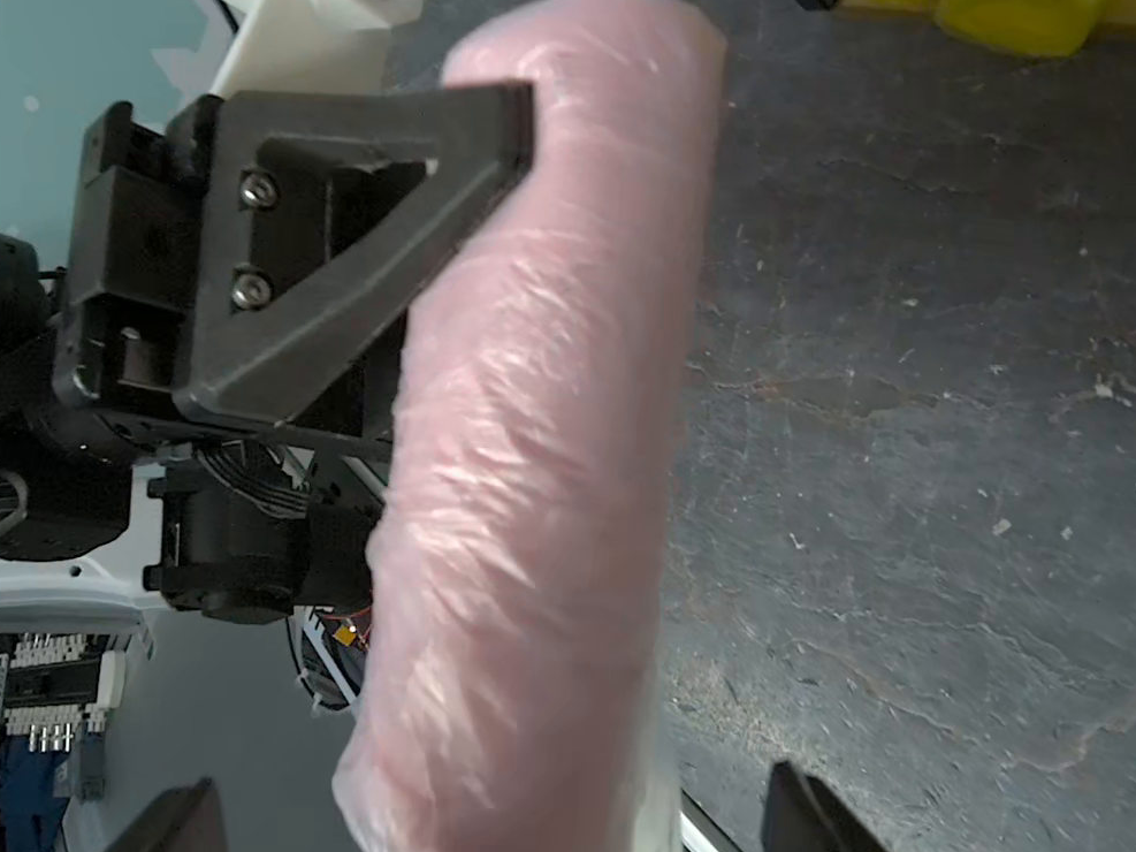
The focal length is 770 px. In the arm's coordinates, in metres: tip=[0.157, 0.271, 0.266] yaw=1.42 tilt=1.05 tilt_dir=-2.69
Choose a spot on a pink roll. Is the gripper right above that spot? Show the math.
Pink roll: at (510, 792)
Spot straight below the gripper: (573, 833)
Offset right in the image ≈ -0.007 m
Offset up in the image ≈ 0.005 m
Image right, in the arm's axes = (cos(yaw), sin(yaw)) = (cos(1.42), sin(1.42)) = (0.150, 0.989)
Image up, in the arm's axes = (-sin(yaw), cos(yaw)) = (-0.989, 0.150)
Move = offset right × image right + offset up × image up = -0.007 × (0.150, 0.989) + 0.005 × (-0.989, 0.150) = (-0.006, -0.006) m
New position = tip + move = (0.157, 0.271) + (-0.006, -0.006) = (0.151, 0.265) m
Distance to move = √((-0.006)² + (-0.006)²) = 0.008 m
Lined up (within 0.02 m)? 0.008 < 0.02, so yes
